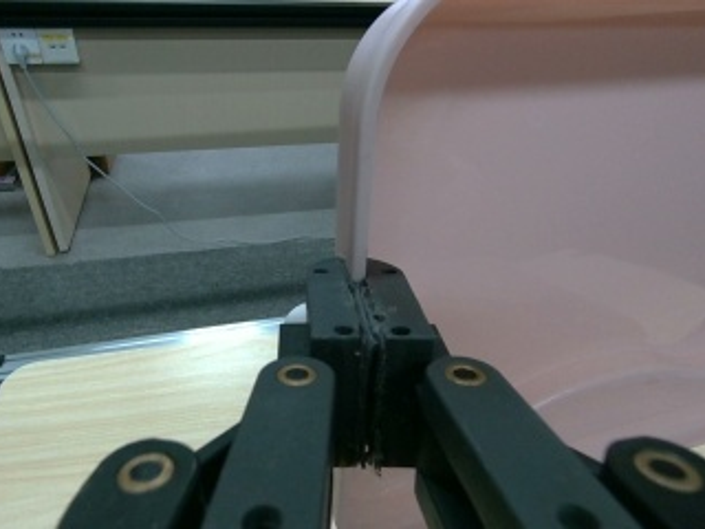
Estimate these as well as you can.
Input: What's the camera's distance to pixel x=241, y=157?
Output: About 84.2in
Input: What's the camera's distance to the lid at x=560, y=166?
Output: About 7.1in
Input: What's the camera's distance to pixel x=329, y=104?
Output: About 56.6in
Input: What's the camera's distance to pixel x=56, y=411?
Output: About 12.7in
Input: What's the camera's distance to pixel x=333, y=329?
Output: About 3.2in
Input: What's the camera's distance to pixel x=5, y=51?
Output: About 43.6in
